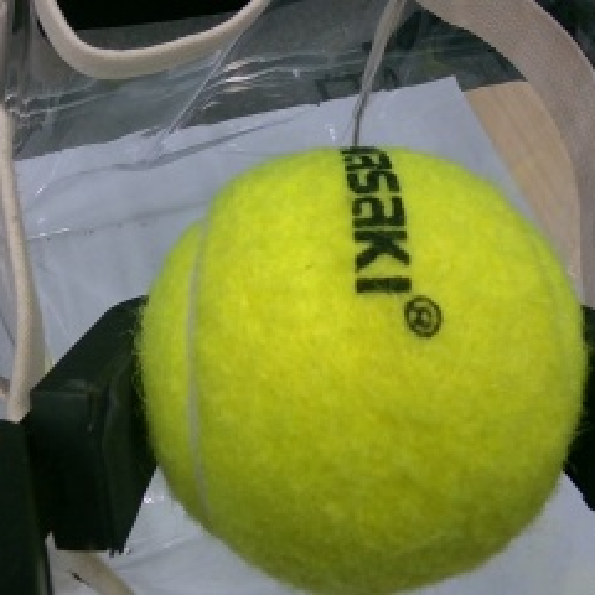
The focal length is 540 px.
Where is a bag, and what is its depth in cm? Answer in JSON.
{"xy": [92, 135], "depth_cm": 36.6}
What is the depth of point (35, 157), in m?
0.36
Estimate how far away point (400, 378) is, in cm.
6.1
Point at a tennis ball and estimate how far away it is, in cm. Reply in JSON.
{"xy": [363, 353], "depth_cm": 6.1}
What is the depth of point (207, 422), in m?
0.07
